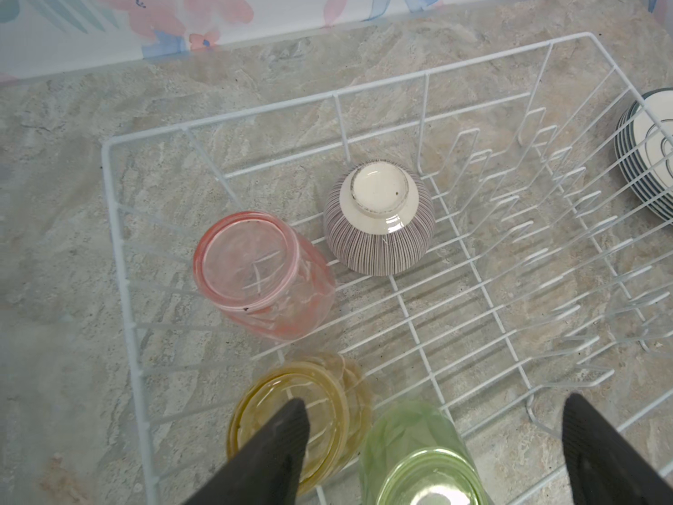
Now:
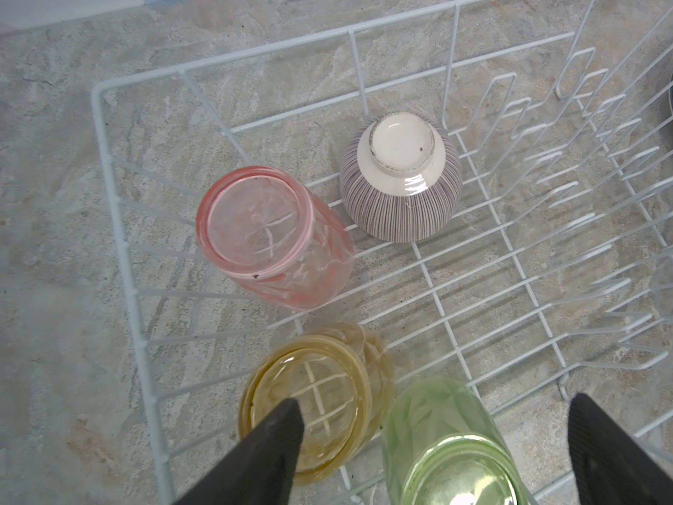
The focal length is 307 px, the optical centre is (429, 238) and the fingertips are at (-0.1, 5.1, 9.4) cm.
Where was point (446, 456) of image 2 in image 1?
[415, 467]
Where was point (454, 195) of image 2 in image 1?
[427, 233]
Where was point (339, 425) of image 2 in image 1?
[317, 450]
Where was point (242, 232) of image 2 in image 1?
[232, 268]
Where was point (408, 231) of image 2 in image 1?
[385, 265]
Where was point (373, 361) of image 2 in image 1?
[352, 386]
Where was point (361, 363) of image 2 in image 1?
[341, 388]
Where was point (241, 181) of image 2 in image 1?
[234, 224]
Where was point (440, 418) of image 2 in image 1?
[412, 436]
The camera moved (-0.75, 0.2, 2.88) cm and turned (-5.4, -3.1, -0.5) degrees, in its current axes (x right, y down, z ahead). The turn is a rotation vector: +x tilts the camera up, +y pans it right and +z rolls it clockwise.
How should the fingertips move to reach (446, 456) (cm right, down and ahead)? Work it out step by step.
Same point in image 1: (415, 467)
Lens distortion: small
Corrected for the turn = (415, 467) rotated by (5.4, 3.1, 0.5) degrees = (430, 425)
Shift in y = 425 - 456 = -31 px
Pixels from centre = 425 - 238 = 187 px
Depth = (focal length * move down - pixels from centre * move ahead) / shift = (307 * 0.2 - 187 * 2.88) / (-31) = (61.4 - 538.56) / (-31) = -477.16 / (-31) = 15.4 cm
Right of the camera ≈ 0.9 cm
Down from the camera ≈ 10.2 cm
From the fingertips = (right, down, depth) - fingertips = (0.9, 10.2, 15.4) - (-0.1, 5.1, 9.4) = (1.0, 5.1, 6.0) cm
Would closing now pinch that exact spot? no
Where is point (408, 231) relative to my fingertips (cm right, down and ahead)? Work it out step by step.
Same point in image 1: (385, 265)
Lens distortion: small
Corrected for the turn = (385, 265) rotated by (5.4, 3.1, 0.5) degrees = (402, 236)
Shift in x = 402 - 408 = -6 px, too small to triangulate
Depth by eye ≈ 25.3 cm
Right of the camera = (x - centre x) * depth / focal length = (408 - 429) * 25.3 / 307 = -1.7 cm
Down from the camera = (y - centre y) * depth / focal length = (231 - 238) * 25.3 / 307 = -0.6 cm
From the fingertips = (right, down, depth) - fingertips = (-1.7, -0.6, 25.3) - (-0.1, 5.1, 9.4) = (-1.6, -5.7, 15.9) cm
Would closing now pinch that exact spot? no
